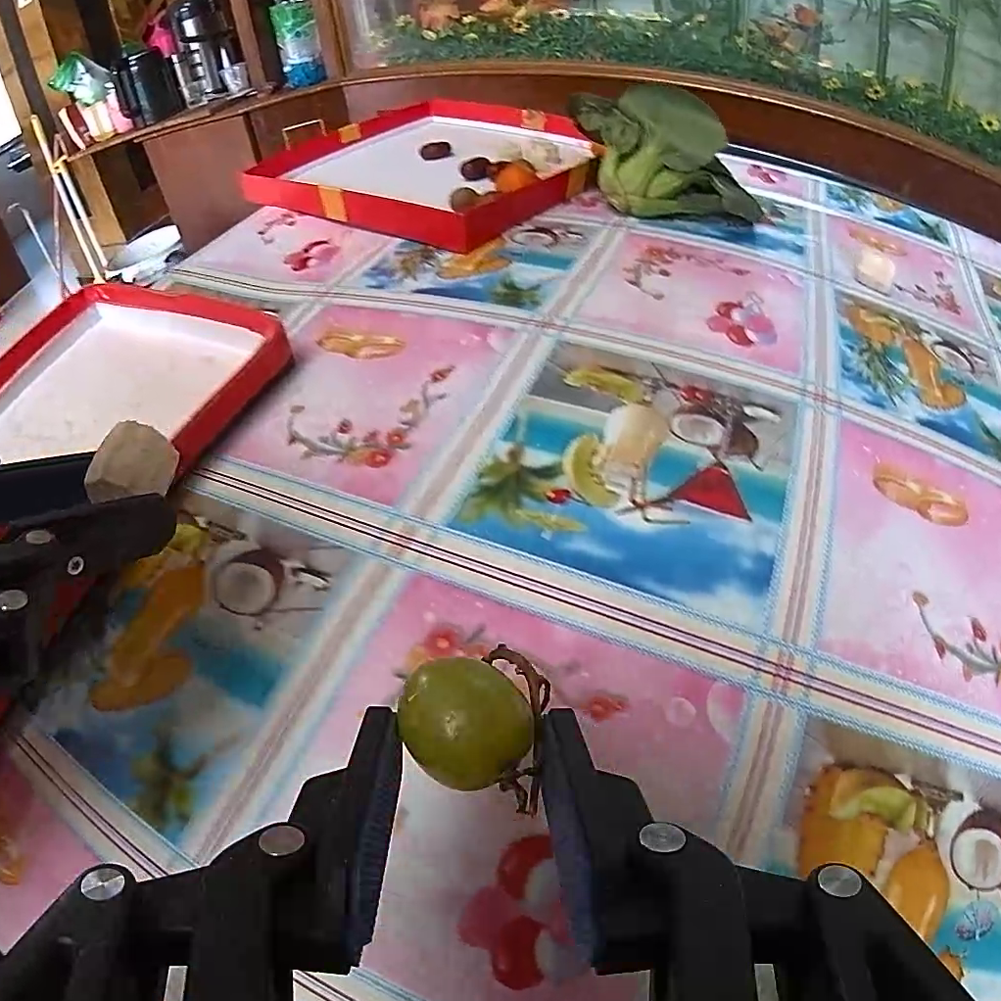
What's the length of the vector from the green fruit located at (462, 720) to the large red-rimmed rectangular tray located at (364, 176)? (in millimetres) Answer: About 510 millimetres.
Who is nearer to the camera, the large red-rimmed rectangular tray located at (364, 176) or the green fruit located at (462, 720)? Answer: The green fruit.
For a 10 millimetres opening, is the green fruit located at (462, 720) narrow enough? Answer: No.
